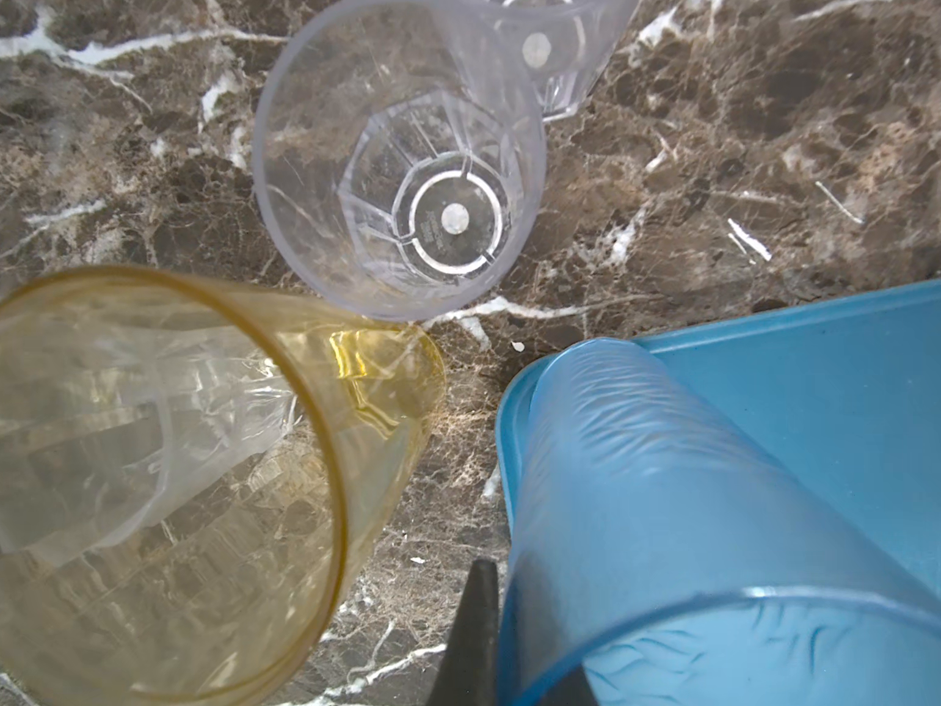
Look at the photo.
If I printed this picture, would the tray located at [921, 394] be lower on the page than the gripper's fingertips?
no
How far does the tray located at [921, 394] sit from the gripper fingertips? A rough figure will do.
0.22 m
